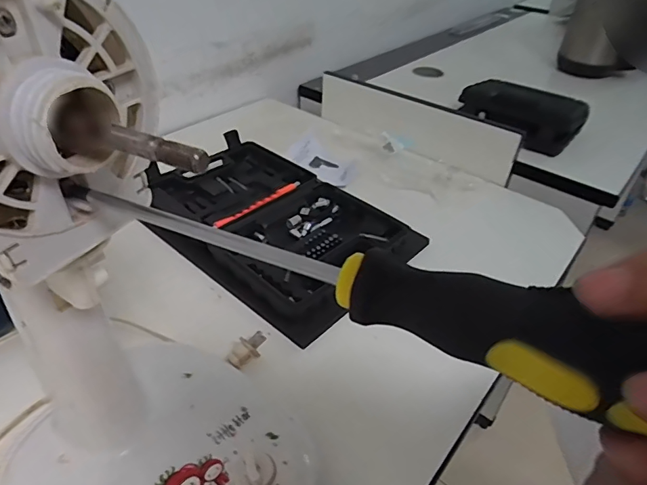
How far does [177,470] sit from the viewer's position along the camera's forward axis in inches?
12.75

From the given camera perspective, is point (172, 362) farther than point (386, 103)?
No

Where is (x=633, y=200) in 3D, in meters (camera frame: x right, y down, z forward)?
(1.356, -0.182, 1.963)

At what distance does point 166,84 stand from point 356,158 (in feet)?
1.198

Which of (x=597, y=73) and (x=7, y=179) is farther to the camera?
(x=597, y=73)

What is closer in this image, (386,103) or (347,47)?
(386,103)

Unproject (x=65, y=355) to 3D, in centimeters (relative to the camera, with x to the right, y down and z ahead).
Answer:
(-15.6, 6.8, 27.2)

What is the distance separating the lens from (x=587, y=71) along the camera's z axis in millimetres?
1179

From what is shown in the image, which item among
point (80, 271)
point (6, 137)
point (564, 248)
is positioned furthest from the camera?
point (564, 248)

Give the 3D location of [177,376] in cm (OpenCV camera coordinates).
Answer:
(-12.5, 11.5, 38.5)

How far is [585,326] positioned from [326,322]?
0.388 m

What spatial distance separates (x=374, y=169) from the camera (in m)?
0.767

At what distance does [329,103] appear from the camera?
910 millimetres

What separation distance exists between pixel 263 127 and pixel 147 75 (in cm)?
70.6

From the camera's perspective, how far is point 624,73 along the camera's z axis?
3.882ft

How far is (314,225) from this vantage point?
599mm

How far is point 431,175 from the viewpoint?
0.765 metres

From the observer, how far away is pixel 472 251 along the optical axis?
2.459 feet

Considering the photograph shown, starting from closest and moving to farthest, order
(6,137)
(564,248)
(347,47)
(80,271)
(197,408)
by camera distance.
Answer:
(6,137) < (80,271) < (197,408) < (564,248) < (347,47)

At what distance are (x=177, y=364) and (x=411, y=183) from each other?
491mm

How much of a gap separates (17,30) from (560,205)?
2.742 feet

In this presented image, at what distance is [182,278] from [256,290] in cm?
10.9

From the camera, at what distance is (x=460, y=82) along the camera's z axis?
3.675 feet
